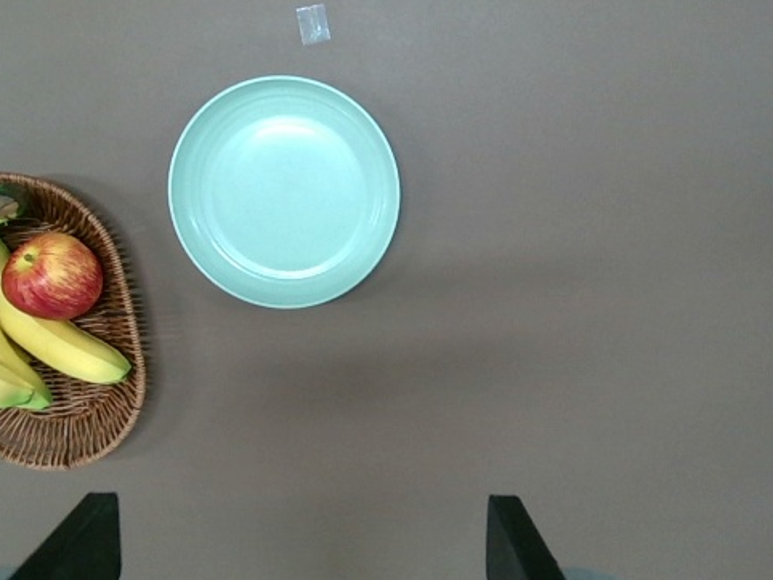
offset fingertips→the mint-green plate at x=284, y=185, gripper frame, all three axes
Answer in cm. left by 4.3 cm, up by 10.5 cm and forward by 39.0 cm
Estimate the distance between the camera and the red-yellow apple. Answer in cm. around 50.5 cm
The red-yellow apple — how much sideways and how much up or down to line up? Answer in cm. left by 22.8 cm and up by 2.8 cm
